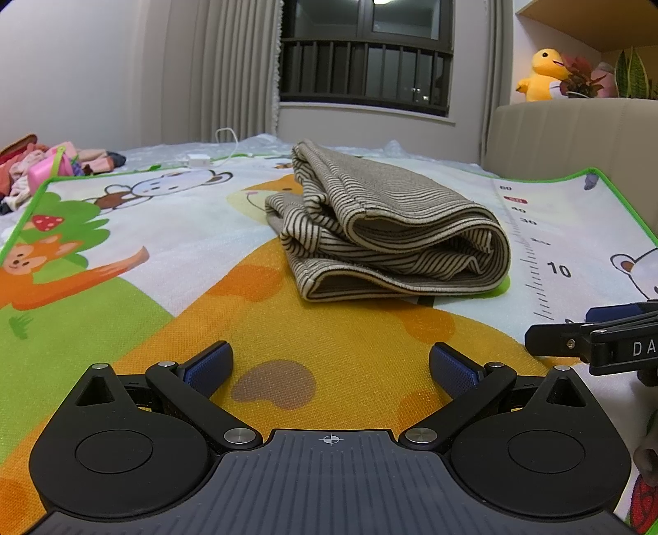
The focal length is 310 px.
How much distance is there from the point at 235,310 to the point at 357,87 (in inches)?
92.46

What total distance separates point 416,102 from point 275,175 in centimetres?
196.4

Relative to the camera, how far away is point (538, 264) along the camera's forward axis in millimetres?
270

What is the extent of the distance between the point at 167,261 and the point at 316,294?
0.132 meters

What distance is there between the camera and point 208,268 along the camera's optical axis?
0.722ft

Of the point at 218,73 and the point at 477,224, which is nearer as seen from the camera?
the point at 477,224

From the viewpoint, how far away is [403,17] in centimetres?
169.0

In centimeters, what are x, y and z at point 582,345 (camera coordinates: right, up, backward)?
(12.9, -3.8, -11.4)

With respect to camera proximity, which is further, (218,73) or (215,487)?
(218,73)

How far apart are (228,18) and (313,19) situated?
2.192 feet

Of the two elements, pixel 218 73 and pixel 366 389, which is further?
pixel 218 73

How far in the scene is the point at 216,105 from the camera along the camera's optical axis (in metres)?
2.009

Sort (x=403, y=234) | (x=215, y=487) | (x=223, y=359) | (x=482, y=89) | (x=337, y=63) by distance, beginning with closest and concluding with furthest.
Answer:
(x=215, y=487) → (x=223, y=359) → (x=403, y=234) → (x=482, y=89) → (x=337, y=63)

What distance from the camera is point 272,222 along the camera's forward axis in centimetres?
30.6

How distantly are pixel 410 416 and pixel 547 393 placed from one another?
2.71 inches

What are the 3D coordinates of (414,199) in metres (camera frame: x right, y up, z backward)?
(0.060, 0.050, -0.209)

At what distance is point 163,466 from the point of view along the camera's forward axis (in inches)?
1.76

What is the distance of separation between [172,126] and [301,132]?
0.976 metres

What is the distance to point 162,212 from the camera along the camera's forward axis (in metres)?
0.337

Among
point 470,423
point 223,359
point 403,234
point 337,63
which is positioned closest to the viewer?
point 470,423

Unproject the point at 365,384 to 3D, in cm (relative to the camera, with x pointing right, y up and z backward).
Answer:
(1.7, -5.4, -13.8)

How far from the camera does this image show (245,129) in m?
2.078

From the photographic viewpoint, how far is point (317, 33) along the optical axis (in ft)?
6.094
